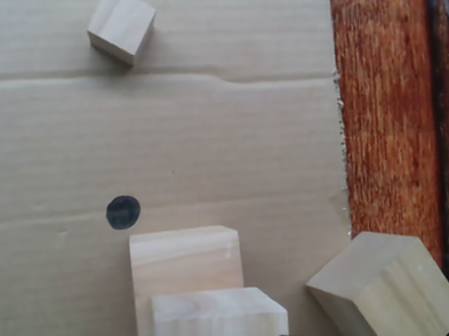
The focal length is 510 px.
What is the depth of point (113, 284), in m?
0.334
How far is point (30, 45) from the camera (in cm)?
32.4
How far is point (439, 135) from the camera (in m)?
0.382
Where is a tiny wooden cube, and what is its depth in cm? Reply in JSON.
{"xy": [385, 295], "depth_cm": 30.5}
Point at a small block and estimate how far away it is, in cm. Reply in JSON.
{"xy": [215, 325], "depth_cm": 22.5}
